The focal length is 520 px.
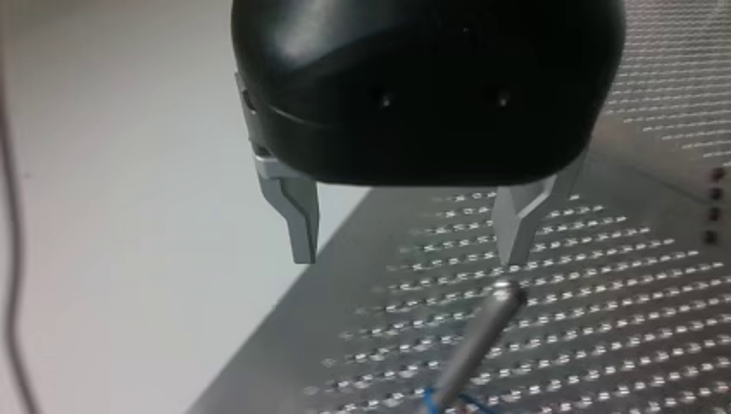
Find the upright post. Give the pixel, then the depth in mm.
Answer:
(497,302), 170 mm

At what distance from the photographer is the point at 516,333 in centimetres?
34.4

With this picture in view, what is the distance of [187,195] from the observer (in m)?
0.382

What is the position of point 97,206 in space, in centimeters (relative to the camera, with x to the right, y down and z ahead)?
(-19.0, -1.2, 36.4)

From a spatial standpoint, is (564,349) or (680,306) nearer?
(564,349)

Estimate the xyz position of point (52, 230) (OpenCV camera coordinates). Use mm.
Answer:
(-210, 5, 346)

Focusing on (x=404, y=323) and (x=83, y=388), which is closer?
(x=83, y=388)

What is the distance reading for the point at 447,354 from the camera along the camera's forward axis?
1.071 ft

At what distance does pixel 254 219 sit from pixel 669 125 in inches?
16.54

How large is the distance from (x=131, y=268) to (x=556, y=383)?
27.7 cm

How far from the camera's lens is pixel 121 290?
32.5 centimetres

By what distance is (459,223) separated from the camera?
39.8cm

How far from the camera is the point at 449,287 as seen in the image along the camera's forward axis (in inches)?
14.13

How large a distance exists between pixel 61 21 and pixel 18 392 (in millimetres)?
383

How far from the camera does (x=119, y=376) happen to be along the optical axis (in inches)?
11.46

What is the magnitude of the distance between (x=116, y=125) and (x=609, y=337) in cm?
40.1

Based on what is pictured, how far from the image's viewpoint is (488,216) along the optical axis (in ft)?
1.340

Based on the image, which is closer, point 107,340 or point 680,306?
point 107,340
